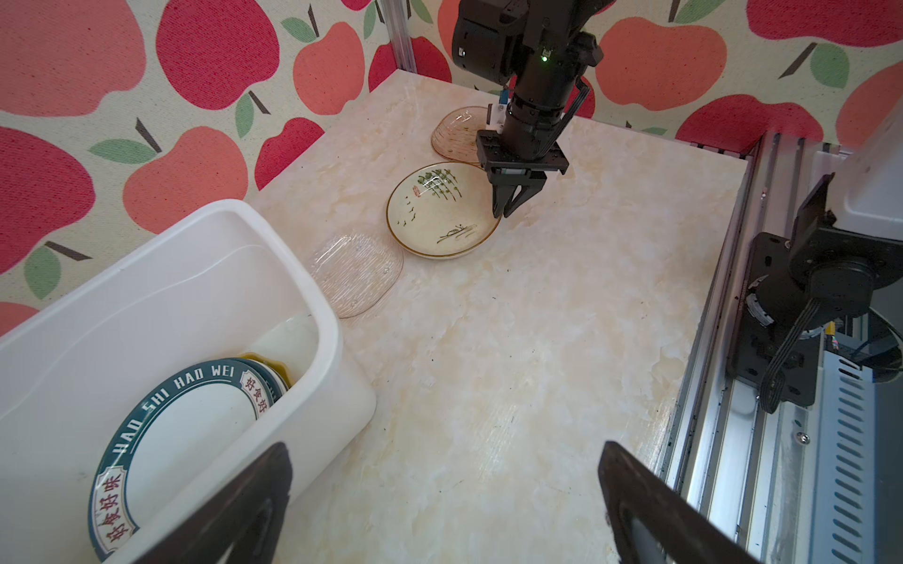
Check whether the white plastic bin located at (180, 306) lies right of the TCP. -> no
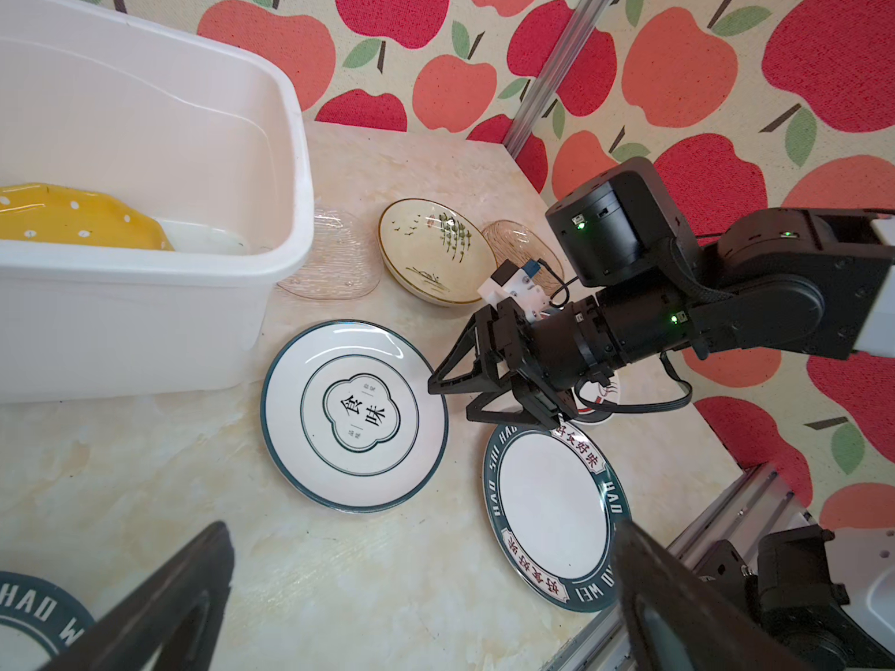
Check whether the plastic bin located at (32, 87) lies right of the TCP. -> no
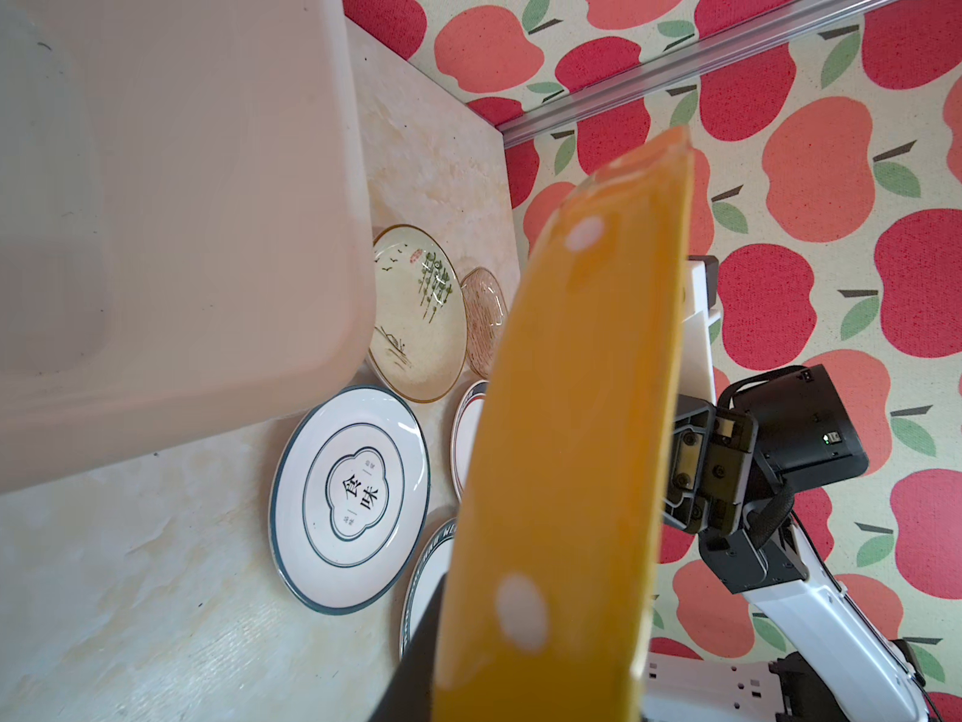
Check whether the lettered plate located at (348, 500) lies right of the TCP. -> no
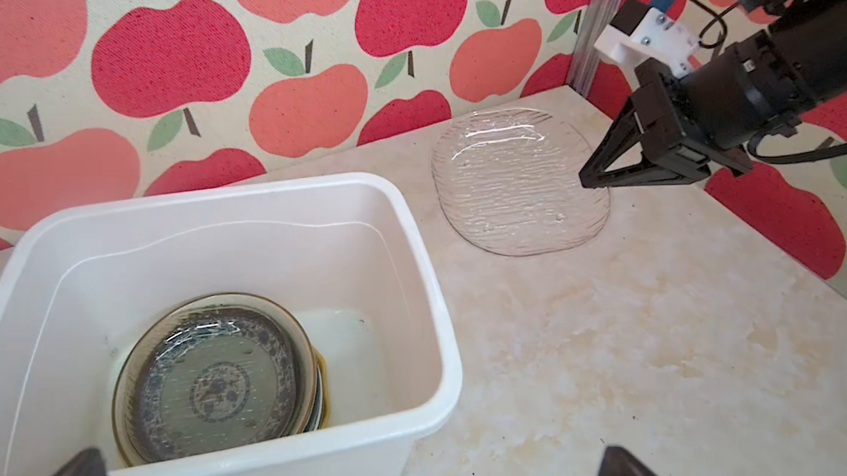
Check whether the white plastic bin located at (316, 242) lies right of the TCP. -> no
